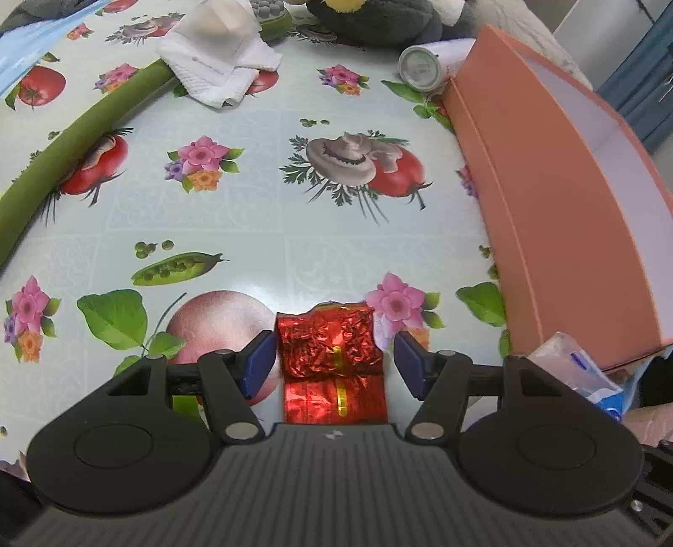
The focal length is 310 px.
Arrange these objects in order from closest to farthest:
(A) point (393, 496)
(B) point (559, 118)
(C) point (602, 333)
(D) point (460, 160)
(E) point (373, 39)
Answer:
1. (A) point (393, 496)
2. (C) point (602, 333)
3. (B) point (559, 118)
4. (D) point (460, 160)
5. (E) point (373, 39)

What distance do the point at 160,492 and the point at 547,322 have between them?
8.77 inches

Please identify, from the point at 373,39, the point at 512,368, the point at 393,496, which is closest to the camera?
the point at 393,496

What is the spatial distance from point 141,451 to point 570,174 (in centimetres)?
24.9

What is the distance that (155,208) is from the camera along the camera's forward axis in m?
0.188

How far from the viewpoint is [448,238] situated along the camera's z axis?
0.780ft

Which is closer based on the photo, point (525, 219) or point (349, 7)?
point (525, 219)

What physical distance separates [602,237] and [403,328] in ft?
0.462

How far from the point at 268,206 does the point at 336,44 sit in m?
0.286

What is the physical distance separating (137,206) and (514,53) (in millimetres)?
338

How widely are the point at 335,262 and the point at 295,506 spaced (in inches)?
6.70

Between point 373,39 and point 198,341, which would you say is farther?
point 373,39

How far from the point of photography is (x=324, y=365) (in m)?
0.149

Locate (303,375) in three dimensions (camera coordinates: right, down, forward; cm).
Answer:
(-1.6, 5.4, 14.6)

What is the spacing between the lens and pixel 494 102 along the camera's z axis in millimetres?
241

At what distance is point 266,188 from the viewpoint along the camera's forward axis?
0.218 metres

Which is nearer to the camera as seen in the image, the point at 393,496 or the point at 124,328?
the point at 393,496

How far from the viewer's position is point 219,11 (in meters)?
0.220

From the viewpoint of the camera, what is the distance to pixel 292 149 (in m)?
0.240

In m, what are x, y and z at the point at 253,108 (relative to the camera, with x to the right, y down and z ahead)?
(-0.074, -0.140, 0.252)

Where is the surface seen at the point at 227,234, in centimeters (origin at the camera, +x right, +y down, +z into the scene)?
(-7.0, -1.9, 19.5)

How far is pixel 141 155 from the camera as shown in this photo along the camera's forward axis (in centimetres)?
20.3

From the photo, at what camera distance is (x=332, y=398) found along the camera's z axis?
0.473 ft
